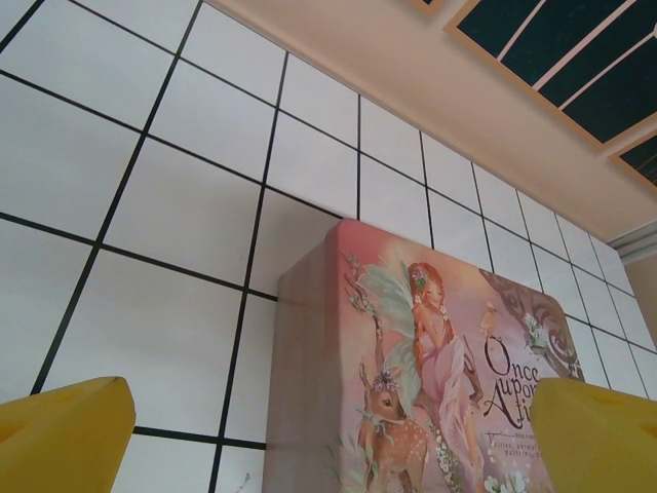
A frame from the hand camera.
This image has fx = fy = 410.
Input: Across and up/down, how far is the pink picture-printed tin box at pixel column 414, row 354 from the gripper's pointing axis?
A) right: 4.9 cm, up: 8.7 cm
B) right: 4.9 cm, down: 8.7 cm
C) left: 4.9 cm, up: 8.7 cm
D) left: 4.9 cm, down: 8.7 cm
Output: B
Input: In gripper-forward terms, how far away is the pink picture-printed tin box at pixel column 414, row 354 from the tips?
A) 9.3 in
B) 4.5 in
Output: B
